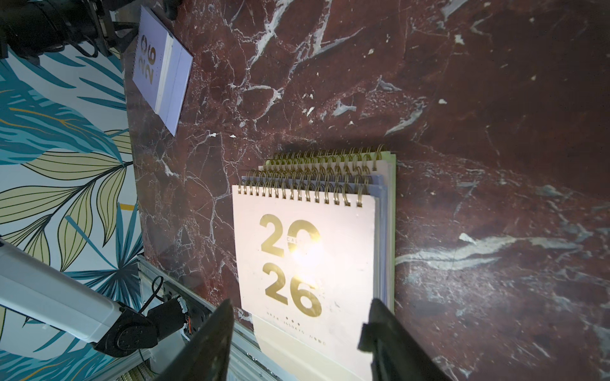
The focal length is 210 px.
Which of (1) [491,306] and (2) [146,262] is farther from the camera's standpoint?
(2) [146,262]

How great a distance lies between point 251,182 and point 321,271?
106 millimetres

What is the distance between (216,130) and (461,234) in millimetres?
344

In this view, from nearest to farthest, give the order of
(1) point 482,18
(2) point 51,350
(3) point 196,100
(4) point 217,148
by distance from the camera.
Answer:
1. (1) point 482,18
2. (4) point 217,148
3. (3) point 196,100
4. (2) point 51,350

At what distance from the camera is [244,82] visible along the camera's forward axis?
299 millimetres

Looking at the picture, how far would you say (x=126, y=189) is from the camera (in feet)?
2.126

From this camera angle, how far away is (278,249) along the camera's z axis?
0.199 metres

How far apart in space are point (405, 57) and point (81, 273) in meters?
0.852

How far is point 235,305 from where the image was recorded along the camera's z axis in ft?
1.231

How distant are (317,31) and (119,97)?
27.04 inches

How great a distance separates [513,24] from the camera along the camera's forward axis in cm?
14.0

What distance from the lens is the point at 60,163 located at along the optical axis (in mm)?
539

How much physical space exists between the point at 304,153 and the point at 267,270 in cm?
11.9

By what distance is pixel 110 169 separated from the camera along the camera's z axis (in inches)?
24.31

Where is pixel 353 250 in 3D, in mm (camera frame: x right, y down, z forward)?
(39, 43, 155)

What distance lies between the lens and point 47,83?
518 millimetres

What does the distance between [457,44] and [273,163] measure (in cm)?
19.2

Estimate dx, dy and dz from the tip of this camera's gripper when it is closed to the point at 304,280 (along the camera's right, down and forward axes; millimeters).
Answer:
(4, 24, 90)

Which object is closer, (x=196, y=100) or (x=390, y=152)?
(x=390, y=152)

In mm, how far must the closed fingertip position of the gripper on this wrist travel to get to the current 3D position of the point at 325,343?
116

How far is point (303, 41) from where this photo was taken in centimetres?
23.5

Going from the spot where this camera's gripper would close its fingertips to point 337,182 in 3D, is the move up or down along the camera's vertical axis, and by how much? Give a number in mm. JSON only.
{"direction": "up", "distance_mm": 55}

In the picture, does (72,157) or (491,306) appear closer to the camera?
(491,306)

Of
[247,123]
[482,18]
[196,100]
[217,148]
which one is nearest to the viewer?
[482,18]

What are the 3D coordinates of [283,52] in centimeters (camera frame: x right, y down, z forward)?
(-1.9, -14.9, 25.3)

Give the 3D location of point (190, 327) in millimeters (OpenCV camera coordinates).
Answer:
(-240, 286, 469)

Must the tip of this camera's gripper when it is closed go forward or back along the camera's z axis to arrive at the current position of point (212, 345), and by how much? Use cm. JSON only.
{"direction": "back", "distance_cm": 2.2}
